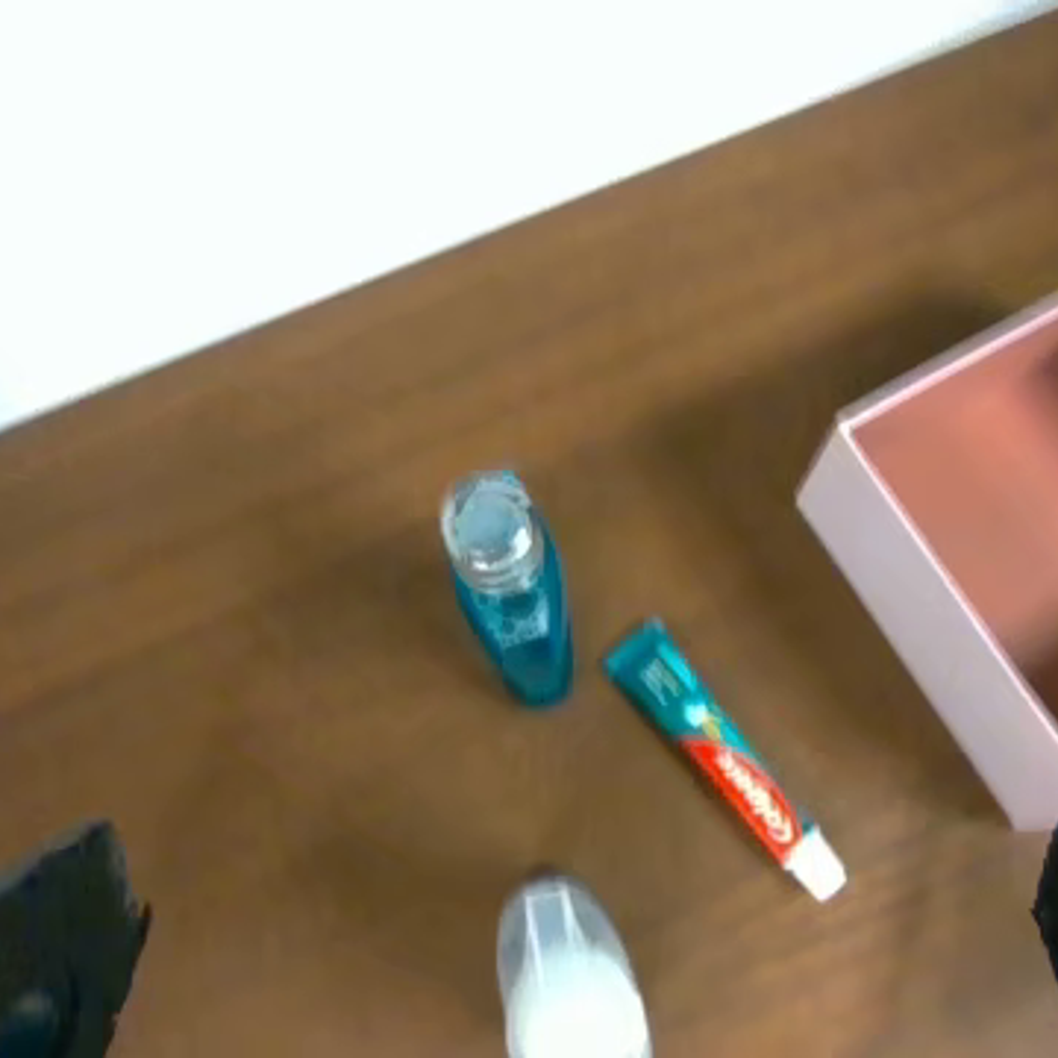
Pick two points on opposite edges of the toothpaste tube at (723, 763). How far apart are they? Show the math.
Actual size: about 14.8 cm
Edges: (626, 638), (827, 895)
Size in pixels = sqrt((827 - 626)^2 + (895 - 638)^2) = 326 px
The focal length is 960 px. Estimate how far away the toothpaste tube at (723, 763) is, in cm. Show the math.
Depth = focal length * actual size / size in pixels = 960 * 14.8 / 326 = 43.6 cm
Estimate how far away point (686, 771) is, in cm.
45.7
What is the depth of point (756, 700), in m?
0.467
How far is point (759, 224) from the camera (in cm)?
55.7
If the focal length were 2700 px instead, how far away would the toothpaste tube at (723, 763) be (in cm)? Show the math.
Depth = focal length * actual size / size in pixels = 2700 * 14.8 / 326 = 122.6 cm
